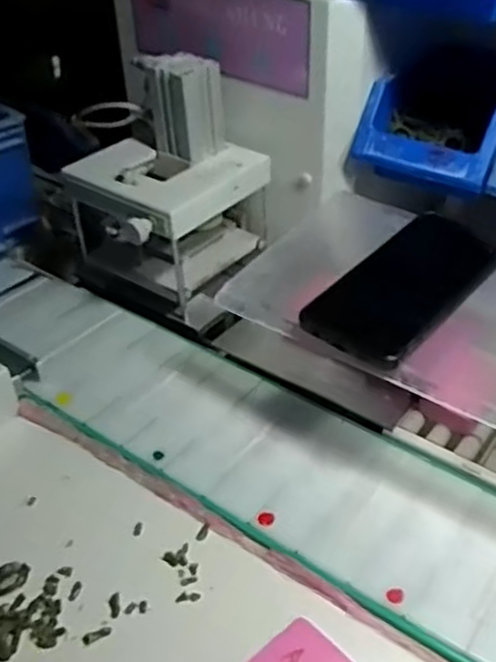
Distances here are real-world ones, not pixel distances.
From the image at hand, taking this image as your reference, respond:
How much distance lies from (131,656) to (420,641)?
0.529 feet

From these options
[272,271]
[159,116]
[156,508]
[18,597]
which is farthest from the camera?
[159,116]

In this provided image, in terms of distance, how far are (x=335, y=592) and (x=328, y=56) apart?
402 millimetres

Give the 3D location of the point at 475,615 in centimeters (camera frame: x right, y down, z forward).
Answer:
(13.2, 16.5, 39.5)

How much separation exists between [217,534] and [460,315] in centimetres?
24.6

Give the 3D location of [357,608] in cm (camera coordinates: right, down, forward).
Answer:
(6.4, 16.3, 40.8)

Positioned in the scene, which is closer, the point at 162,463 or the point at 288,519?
the point at 288,519

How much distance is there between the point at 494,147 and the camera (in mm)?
531

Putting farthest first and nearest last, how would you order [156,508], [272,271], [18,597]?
[272,271]
[156,508]
[18,597]

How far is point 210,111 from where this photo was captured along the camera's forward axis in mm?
617

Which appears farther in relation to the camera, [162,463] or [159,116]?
[159,116]

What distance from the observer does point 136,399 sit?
0.55m

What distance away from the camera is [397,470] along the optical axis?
0.47 meters

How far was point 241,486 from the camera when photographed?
1.563ft

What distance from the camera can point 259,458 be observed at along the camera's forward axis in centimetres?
49.5

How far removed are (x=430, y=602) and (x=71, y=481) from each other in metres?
0.26

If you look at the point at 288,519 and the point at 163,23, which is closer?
the point at 288,519

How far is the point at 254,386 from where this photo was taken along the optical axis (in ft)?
1.83

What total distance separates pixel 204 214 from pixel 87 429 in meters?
0.19

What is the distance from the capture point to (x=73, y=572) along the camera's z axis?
1.448ft

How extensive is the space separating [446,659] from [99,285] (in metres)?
0.46

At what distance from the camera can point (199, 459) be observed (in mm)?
498

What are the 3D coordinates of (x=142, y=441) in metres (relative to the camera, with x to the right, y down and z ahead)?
(-0.073, 0.078, 0.514)
